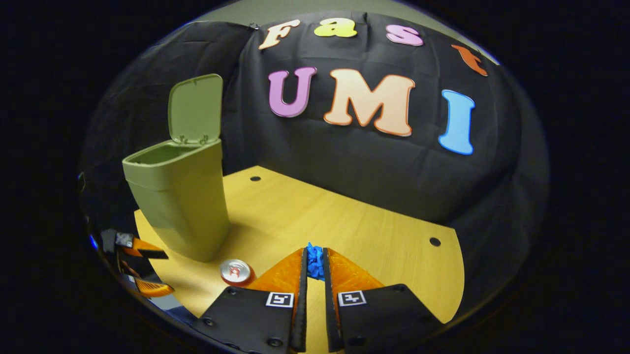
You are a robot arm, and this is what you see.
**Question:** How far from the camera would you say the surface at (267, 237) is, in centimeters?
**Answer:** ~41.8cm

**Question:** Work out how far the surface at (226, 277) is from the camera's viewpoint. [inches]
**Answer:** ~7.5in

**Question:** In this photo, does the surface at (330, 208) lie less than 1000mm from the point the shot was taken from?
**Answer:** yep

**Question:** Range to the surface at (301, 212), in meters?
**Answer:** ~0.550m

